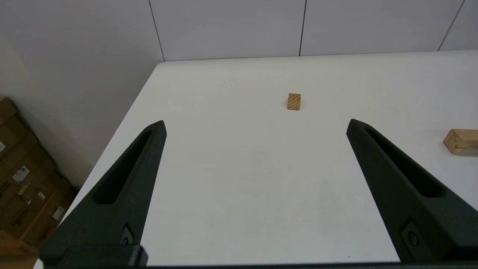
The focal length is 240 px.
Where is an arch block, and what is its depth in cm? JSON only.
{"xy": [461, 139], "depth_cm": 37.4}
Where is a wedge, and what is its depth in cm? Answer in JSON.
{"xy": [294, 102], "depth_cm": 49.7}
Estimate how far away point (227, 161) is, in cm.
39.8
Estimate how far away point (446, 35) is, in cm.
66.3
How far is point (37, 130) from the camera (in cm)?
93.6
